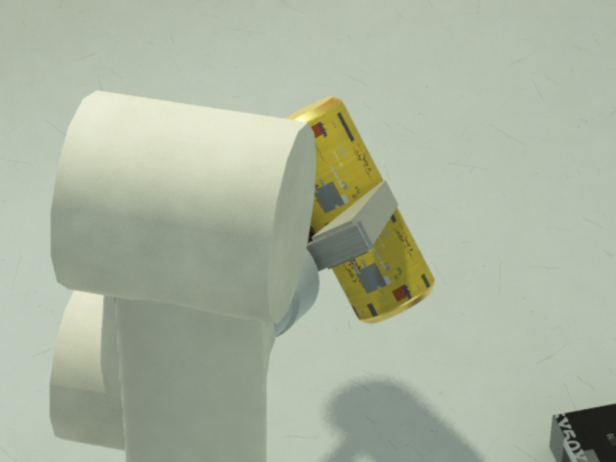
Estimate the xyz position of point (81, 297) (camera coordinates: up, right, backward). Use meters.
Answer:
(-0.034, -0.114, -1.135)

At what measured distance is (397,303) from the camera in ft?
4.47

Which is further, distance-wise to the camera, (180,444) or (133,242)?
(180,444)

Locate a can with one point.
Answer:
(340,188)

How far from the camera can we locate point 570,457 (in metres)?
1.43

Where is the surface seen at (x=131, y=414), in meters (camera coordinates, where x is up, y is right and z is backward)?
(-0.082, -0.079, -1.012)

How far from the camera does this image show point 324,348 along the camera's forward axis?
1.55 metres

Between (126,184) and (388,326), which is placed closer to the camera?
(126,184)

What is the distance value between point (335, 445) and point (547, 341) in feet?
0.58

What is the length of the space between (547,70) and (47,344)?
0.49m

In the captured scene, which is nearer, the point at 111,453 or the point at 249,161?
the point at 249,161

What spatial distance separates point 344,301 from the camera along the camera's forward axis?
1583mm

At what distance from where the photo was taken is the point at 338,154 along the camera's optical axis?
53.18 inches

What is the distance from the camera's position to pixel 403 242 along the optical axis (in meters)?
1.37

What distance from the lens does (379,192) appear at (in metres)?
1.34

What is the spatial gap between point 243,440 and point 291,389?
50.2 centimetres

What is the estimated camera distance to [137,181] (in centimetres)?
91.7
